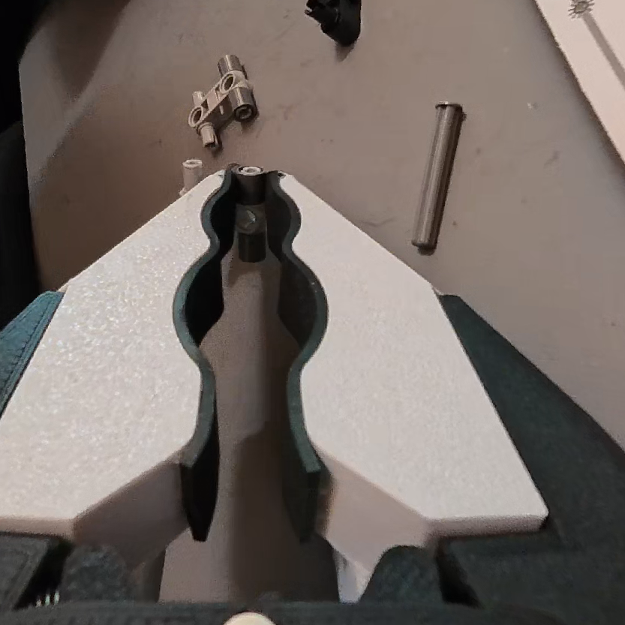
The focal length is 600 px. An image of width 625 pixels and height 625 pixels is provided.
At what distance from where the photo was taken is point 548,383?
0.085 meters

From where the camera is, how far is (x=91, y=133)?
254 millimetres

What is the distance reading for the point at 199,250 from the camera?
0.333 feet

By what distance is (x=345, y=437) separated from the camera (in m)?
0.075

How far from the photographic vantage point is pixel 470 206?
0.126 m

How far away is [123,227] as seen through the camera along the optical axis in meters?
0.219

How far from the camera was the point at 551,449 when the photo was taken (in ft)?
0.254
